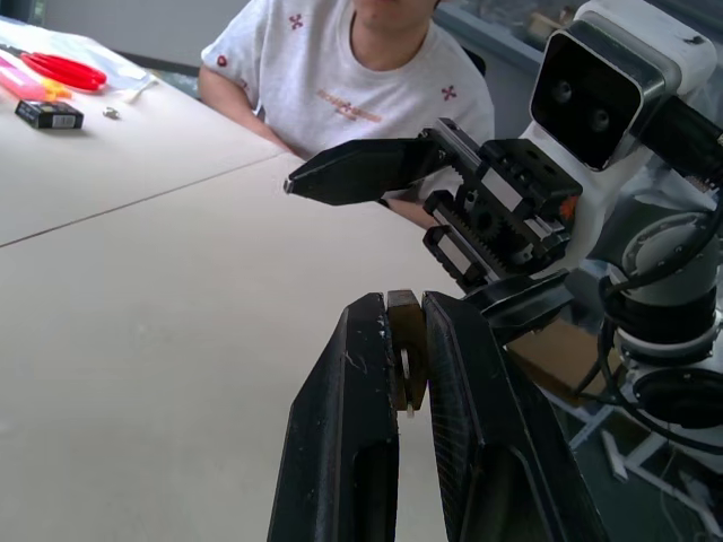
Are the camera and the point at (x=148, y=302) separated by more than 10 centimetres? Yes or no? Yes.
